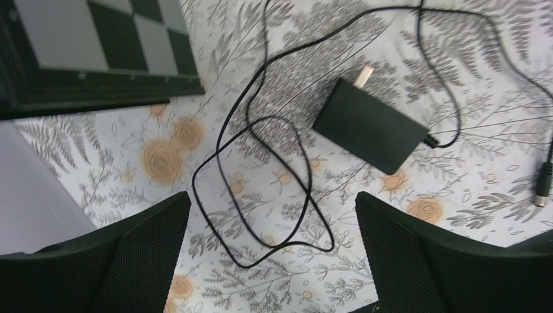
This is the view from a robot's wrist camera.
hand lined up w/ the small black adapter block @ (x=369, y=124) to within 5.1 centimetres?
No

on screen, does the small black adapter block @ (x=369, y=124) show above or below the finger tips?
Above

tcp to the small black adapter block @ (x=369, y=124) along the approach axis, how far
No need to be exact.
Approx. 0.06 metres

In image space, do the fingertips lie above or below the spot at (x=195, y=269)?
Above

